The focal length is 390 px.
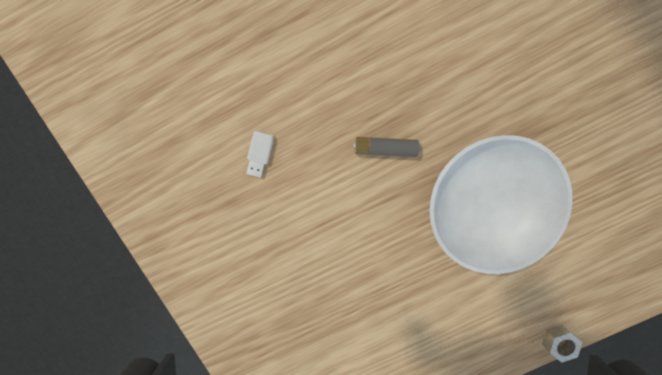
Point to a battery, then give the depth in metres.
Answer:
(386,147), 0.305 metres

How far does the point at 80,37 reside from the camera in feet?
0.983

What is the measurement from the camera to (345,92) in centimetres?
31.1

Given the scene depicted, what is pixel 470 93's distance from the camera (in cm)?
31.2

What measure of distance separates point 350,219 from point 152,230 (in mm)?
169

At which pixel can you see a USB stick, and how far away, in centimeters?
(259, 152), 31.1 centimeters

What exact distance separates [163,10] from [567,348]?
1.463ft

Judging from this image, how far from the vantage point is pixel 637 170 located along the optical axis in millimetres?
326

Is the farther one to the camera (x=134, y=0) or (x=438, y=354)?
(x=438, y=354)

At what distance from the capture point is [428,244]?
0.337 meters

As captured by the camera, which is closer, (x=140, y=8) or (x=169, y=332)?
(x=140, y=8)

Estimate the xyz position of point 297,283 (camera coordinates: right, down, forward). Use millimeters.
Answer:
(-30, 84, 343)

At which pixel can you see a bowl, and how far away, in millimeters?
(500, 205), 327 millimeters

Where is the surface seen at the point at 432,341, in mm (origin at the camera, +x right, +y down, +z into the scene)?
(93, 141, 356)

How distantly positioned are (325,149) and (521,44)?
0.572 feet

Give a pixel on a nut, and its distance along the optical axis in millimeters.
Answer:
(565, 348), 353 millimeters

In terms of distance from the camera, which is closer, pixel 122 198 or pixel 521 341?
pixel 122 198

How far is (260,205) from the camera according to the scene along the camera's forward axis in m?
0.328

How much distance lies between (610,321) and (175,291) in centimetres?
39.3

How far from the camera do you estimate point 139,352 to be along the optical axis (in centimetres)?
139.1

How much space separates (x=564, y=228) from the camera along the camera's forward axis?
0.305 meters
